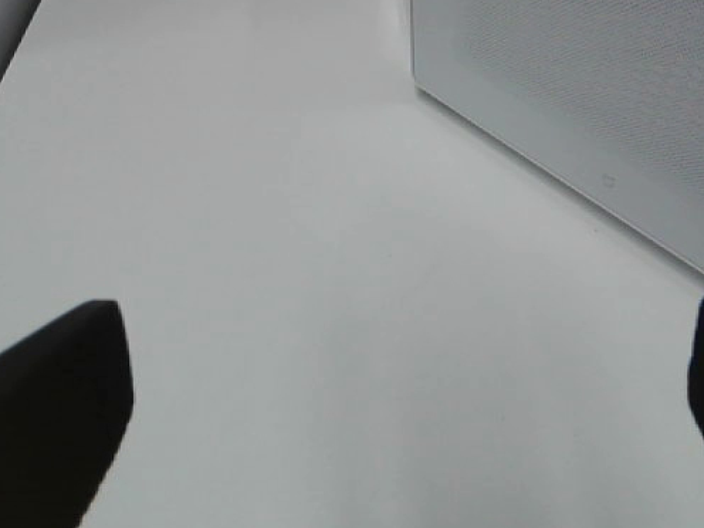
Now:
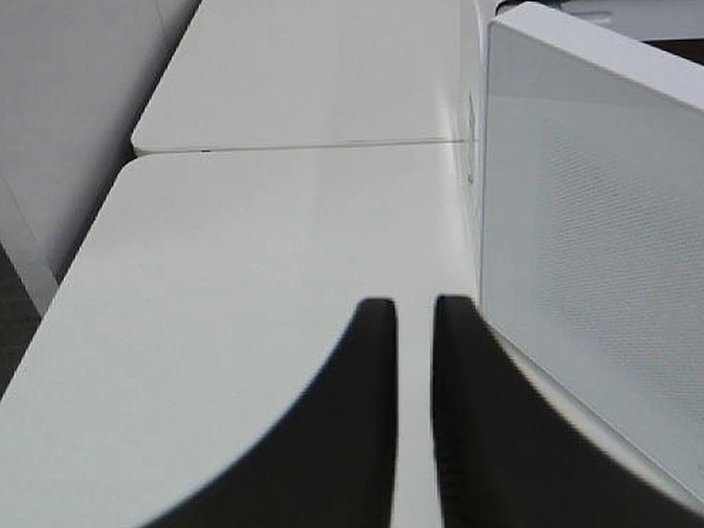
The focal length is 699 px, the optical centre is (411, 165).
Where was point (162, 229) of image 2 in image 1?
[99, 27]
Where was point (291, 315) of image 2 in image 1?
[233, 94]
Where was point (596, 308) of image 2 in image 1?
[514, 41]
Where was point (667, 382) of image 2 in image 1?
[575, 99]
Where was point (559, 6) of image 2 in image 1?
out of view
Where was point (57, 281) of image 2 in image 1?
out of view
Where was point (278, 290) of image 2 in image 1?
[219, 74]
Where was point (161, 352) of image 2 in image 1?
[107, 129]
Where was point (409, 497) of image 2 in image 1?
[348, 226]
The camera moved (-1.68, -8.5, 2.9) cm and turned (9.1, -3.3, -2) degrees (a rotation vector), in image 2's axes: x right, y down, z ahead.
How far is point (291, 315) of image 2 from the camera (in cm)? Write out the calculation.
Same point in image 1: (233, 94)
Lens distortion: small
Without the rotation = (233, 94) rotated by (-9.1, 3.3, 2) degrees = (277, 200)
Parallax in y = 200 - 315 = -115 px
Pixels from centre = 200 - 165 = 35 px
Depth = (focal length * move down - pixels from centre * move ahead) / parallax = (699 * (-8.5) - 35 * 2.9) / (-115) = (-5941.5 - 101.5) / (-115) = -6043 / (-115) = 52.5 cm
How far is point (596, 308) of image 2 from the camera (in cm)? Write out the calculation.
Same point in image 1: (514, 41)
Lens distortion: small
Without the rotation = (514, 41) rotated by (-9.1, 3.3, 2) degrees = (556, 157)
Parallax in y = 157 - 308 = -151 px
Pixels from centre = 157 - 165 = -8 px
Depth = (focal length * move down - pixels from centre * move ahead) / parallax = (699 * (-8.5) - (-8) * 2.9) / (-151) = (-5941.5 - (-23.2)) / (-151) = -5918.3 / (-151) = 39.2 cm
